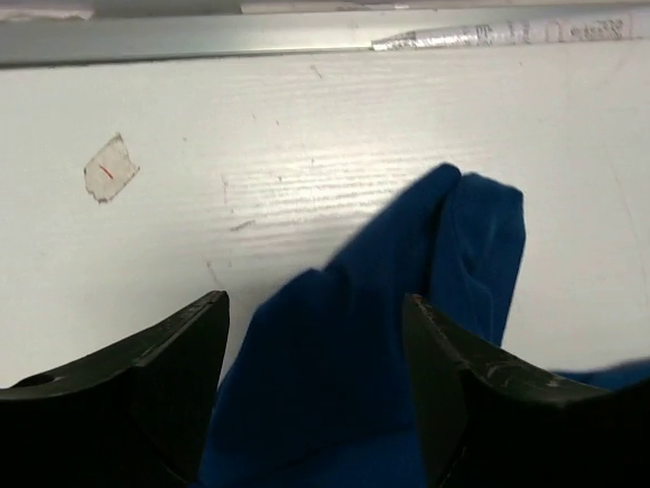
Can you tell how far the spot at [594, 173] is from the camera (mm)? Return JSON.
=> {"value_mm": 211}
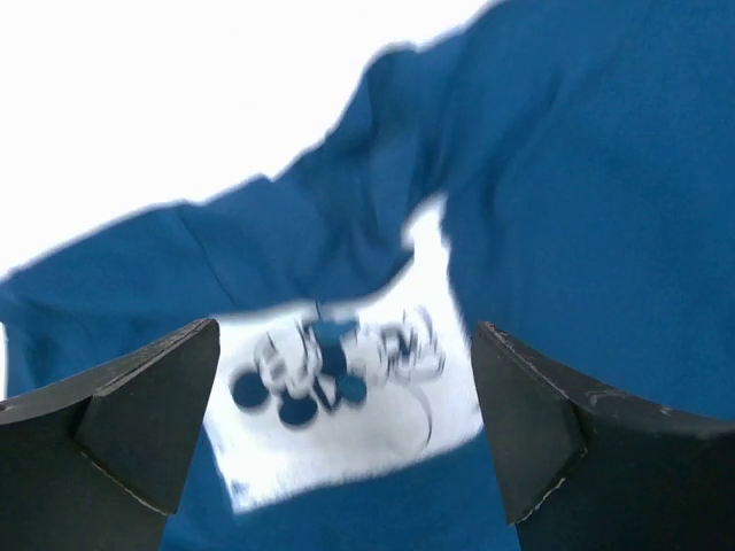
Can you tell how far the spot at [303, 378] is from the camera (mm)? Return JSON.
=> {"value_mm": 298}
